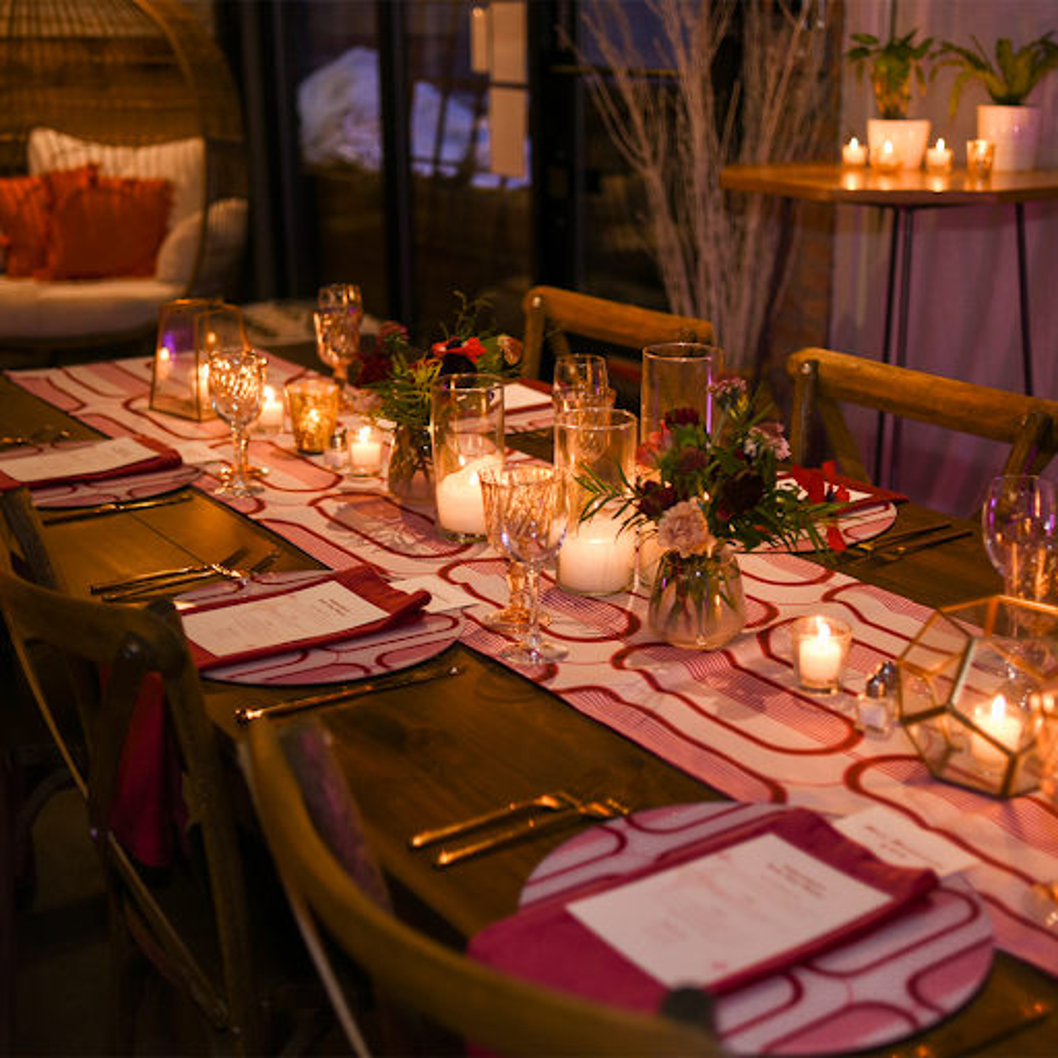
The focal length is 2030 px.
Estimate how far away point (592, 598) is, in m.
2.008
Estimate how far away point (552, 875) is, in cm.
149.9
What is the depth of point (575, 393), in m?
2.450
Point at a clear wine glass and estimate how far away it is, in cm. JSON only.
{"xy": [534, 544], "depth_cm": 183.8}
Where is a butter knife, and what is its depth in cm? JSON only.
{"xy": [341, 695], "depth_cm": 177.8}
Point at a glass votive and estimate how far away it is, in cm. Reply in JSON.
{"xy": [602, 530], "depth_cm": 198.7}
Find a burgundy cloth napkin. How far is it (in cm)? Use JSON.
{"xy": [633, 986], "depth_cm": 136.7}
